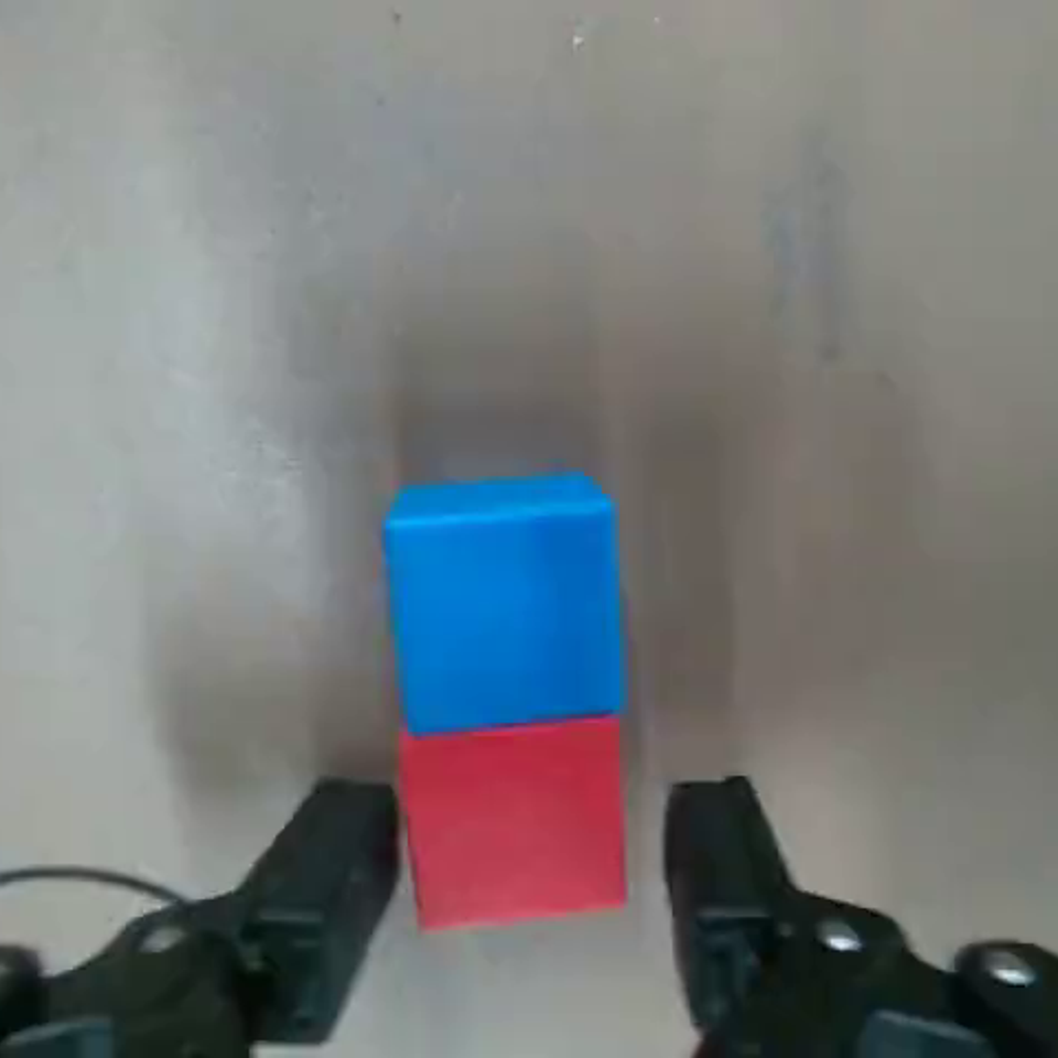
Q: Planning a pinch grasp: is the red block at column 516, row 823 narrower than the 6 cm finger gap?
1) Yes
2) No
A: 1
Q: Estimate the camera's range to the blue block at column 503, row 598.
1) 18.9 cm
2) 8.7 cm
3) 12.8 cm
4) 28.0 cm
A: 3
